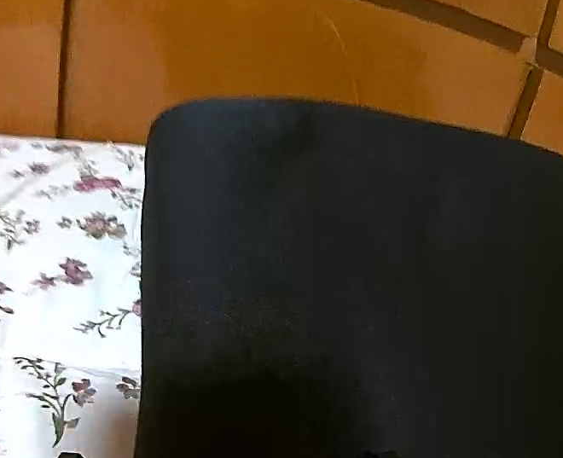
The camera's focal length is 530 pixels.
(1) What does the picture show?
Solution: A large black object with a rounded corner covers much of the view, with white flower-patterned material to its left and an orange-brown surface divided by dark lines behind.
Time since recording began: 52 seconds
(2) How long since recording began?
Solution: 52 seconds
(3) Depth estimate for the point seen at 392,321, please. In millimetres, please. No need to be exact.
Solution: 170 mm
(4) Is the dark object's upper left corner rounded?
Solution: Yes, it's rounded.
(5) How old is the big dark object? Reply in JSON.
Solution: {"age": null, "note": "can't tell from the photo"}
